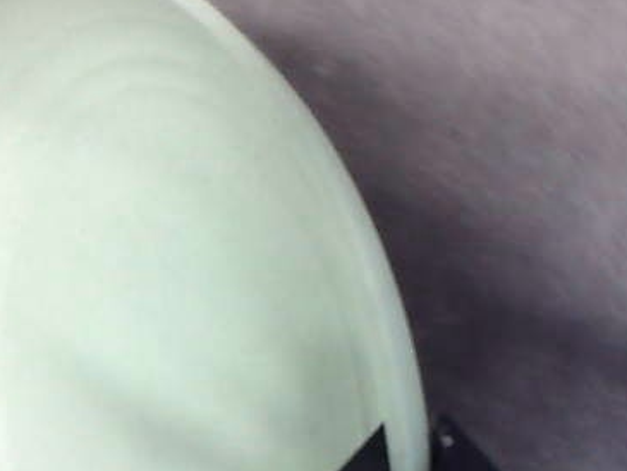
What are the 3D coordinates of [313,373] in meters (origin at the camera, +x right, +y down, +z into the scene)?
(0.000, 0.028, 0.160)

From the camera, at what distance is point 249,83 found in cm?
13.2

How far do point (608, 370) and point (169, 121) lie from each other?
12.6 cm

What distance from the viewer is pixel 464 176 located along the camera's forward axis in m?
0.23

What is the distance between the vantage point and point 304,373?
0.16 m

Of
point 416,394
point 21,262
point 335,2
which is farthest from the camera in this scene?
point 335,2

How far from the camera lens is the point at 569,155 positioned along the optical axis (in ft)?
0.70

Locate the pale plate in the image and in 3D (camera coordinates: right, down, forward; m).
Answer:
(129, 299), at (-0.044, 0.016, 0.195)

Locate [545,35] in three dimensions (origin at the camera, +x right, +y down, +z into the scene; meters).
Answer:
(0.068, -0.059, 0.226)

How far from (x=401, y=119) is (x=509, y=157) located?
3.8cm

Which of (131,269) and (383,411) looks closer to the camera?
(383,411)

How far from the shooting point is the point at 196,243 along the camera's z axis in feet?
0.59

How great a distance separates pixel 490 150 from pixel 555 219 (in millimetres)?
29

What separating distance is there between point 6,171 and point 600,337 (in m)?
0.16

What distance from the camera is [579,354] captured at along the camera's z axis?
0.20 metres

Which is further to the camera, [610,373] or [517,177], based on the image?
[517,177]

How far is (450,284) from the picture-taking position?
0.22m

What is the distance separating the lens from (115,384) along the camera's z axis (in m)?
0.20
